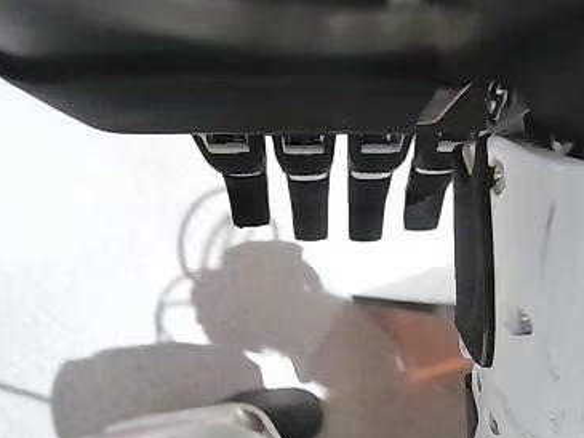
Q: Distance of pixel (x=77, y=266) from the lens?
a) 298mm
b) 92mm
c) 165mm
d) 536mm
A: d)
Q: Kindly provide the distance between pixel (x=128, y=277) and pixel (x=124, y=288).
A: 12mm
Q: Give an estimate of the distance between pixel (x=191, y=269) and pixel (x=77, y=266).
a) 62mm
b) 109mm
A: b)
